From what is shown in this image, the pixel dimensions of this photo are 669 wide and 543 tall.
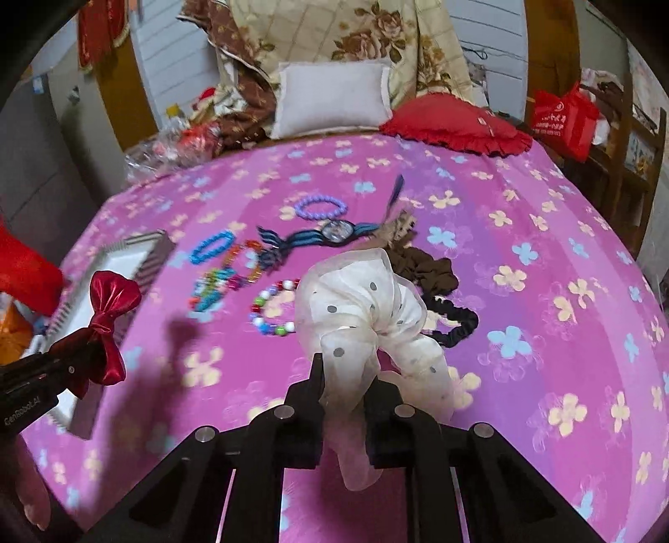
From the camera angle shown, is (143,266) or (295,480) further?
(143,266)

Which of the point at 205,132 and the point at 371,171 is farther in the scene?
the point at 205,132

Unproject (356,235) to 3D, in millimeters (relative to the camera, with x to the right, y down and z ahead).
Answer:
(23, -72, 297)

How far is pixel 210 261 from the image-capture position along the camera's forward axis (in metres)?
0.316

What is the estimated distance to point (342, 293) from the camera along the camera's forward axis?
13.8cm

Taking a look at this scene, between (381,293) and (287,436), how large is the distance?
3.62 inches

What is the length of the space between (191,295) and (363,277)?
23.4 cm

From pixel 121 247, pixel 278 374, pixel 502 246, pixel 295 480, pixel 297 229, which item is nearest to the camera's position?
pixel 295 480

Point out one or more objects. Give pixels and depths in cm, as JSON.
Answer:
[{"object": "red cushion", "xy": [456, 125], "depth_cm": 46.6}, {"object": "white pillow", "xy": [335, 98], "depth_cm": 67.9}, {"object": "black scrunchie", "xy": [458, 323], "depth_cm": 21.4}, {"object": "brown scrunchie", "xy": [431, 267], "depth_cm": 22.4}, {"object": "white dotted scrunchie", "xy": [360, 300], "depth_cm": 13.5}]

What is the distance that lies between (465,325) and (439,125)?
0.543 metres

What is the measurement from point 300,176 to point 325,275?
0.370m

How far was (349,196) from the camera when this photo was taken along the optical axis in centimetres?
36.9

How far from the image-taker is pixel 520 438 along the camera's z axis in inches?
5.48

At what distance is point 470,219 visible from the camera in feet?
0.999

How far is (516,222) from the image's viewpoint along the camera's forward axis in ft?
0.962

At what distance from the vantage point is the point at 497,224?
295 mm

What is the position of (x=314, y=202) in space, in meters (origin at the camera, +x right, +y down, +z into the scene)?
(-0.034, -0.142, 0.370)

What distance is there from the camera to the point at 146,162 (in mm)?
680
